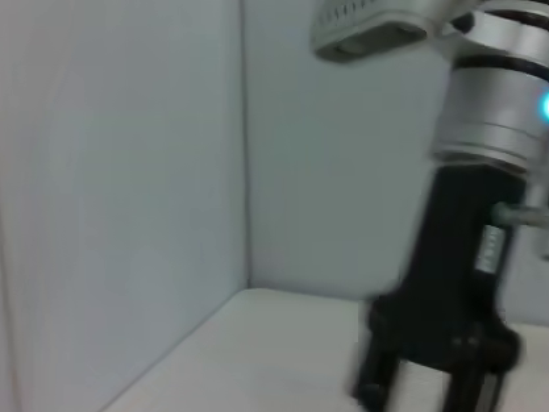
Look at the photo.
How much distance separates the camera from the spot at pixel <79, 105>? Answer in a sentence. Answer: From the viewpoint of this photo, the spot at pixel <79, 105> is 568 millimetres away.
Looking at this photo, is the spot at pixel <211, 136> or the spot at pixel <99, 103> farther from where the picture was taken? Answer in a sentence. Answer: Of the spot at pixel <211, 136> and the spot at pixel <99, 103>, the one farther from the camera is the spot at pixel <211, 136>.
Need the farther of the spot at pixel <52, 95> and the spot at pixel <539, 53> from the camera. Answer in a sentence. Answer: Between the spot at pixel <539, 53> and the spot at pixel <52, 95>, the one that lies farther from the camera is the spot at pixel <52, 95>.
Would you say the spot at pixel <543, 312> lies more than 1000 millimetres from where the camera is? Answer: No.
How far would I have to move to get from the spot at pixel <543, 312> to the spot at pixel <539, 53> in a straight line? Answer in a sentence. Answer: The estimated distance from the spot at pixel <539, 53> to the spot at pixel <543, 312> is 463 millimetres.
